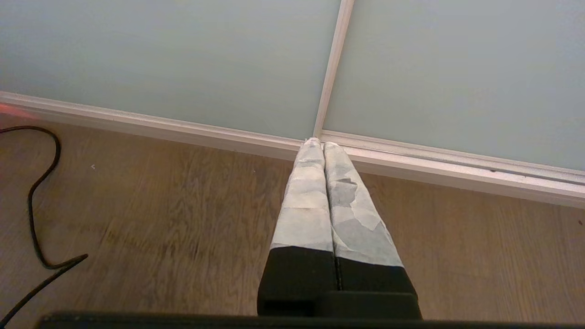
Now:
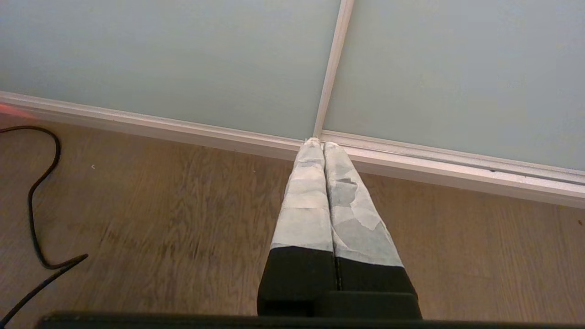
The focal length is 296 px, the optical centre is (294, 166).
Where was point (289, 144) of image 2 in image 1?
[289, 144]
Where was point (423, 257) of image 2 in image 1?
[423, 257]
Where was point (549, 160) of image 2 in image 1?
[549, 160]
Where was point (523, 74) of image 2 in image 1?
[523, 74]
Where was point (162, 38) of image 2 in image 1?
[162, 38]
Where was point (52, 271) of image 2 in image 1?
[52, 271]
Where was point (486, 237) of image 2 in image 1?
[486, 237]
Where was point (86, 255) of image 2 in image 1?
[86, 255]
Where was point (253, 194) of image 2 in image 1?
[253, 194]
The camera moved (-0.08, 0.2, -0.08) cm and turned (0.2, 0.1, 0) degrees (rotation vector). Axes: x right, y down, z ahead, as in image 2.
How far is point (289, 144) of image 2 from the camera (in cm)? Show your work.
Same point in image 1: (289, 144)
Lens distortion: small
Without the rotation = (289, 144) rotated by (-0.2, -0.1, 0) degrees = (288, 145)
Parallax in x = 288 − 289 = -1 px, too small to triangulate
Depth ≈ 72.2 cm
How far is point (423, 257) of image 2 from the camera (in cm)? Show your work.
Same point in image 1: (423, 257)
Lens distortion: small
Without the rotation = (423, 257) rotated by (-0.2, -0.1, 0) degrees = (423, 258)
Parallax in y = 258 − 257 = 1 px, too small to triangulate
Depth ≈ 69.5 cm
